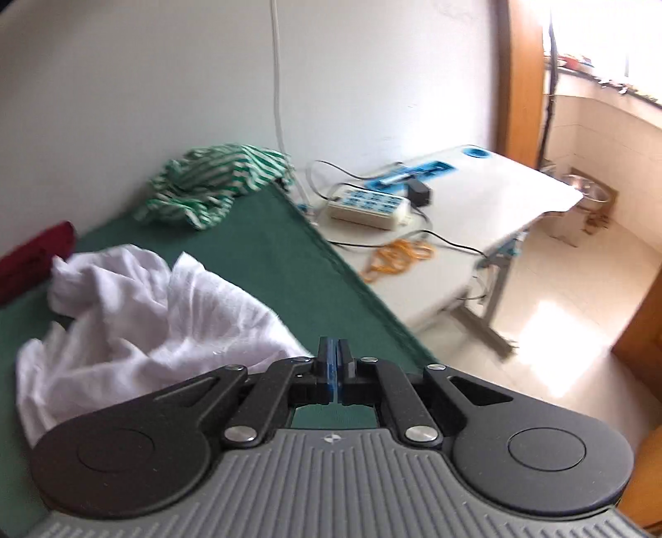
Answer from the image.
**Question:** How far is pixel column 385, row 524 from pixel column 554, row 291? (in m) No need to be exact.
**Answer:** around 1.64 m

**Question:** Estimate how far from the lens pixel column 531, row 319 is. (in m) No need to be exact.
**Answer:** around 1.14 m

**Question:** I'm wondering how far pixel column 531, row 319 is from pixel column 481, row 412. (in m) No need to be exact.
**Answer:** around 1.40 m

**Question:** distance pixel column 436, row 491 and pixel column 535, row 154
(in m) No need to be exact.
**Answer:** around 1.53 m

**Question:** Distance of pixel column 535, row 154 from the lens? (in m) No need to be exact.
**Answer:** around 1.12 m

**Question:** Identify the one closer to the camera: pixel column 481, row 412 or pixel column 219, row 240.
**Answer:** pixel column 481, row 412

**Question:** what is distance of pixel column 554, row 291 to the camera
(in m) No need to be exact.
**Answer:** around 1.23 m

